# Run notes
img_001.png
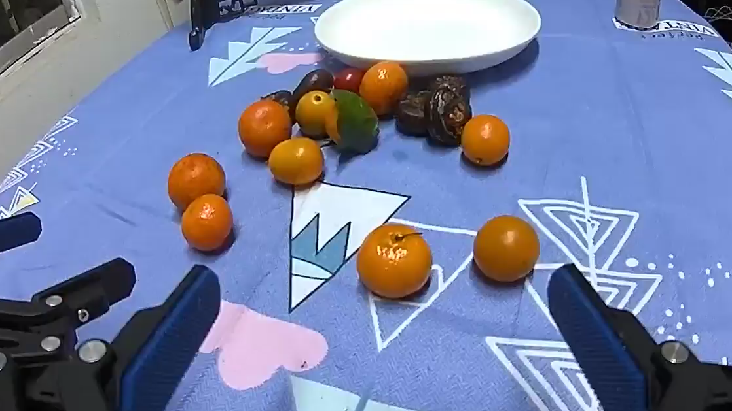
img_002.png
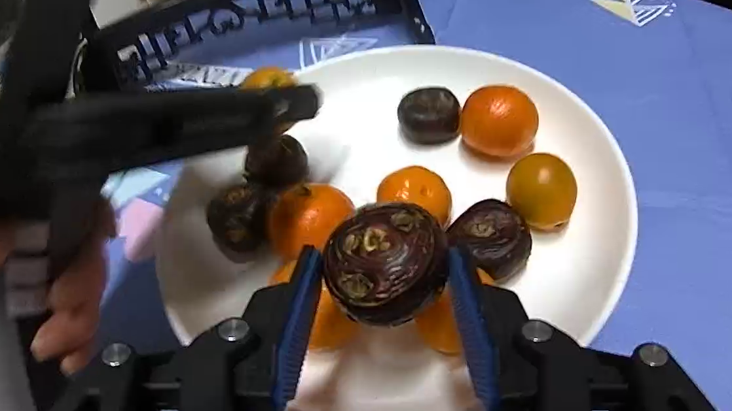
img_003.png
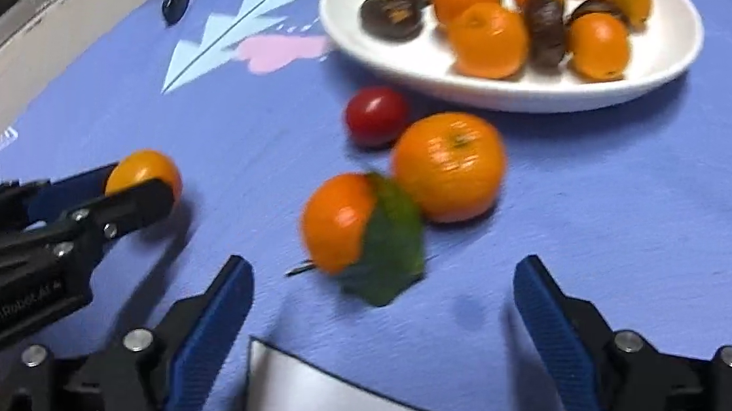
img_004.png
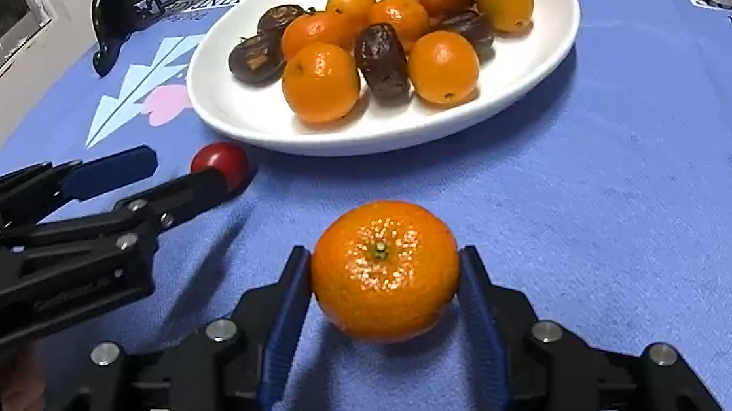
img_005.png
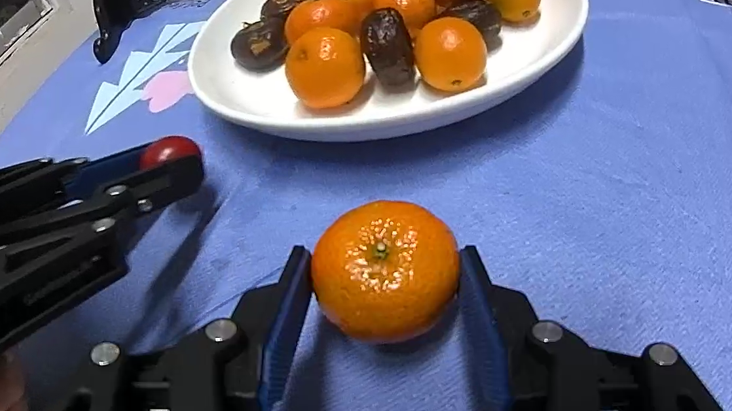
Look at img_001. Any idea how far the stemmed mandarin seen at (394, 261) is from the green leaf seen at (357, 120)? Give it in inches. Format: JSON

{"answer_in": 5.0}

